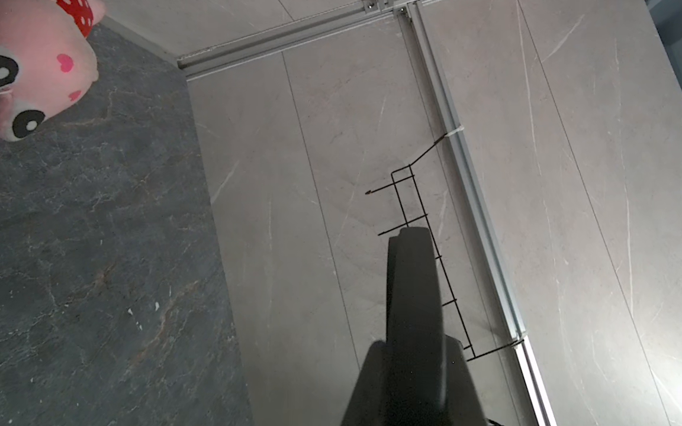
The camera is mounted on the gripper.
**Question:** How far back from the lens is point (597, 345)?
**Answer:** 69.6 centimeters

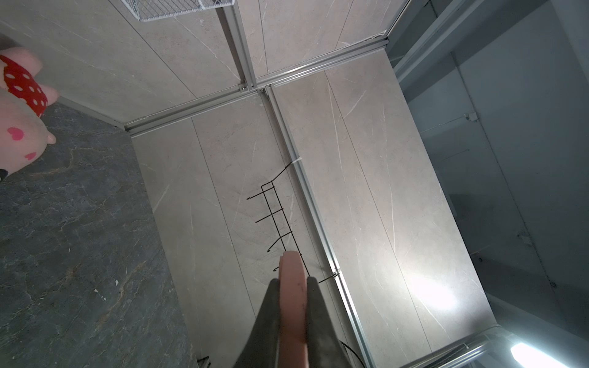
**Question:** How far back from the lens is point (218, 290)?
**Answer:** 67.3 centimeters

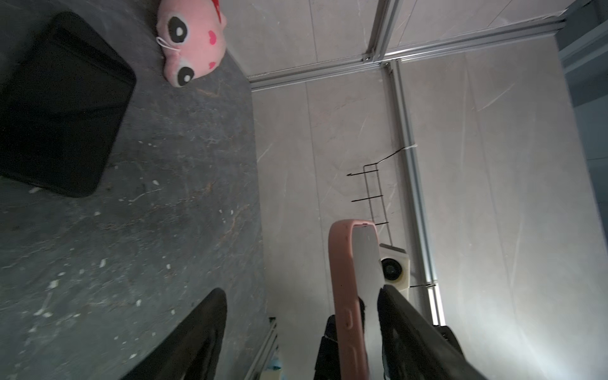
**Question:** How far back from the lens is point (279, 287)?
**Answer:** 68.6 centimeters

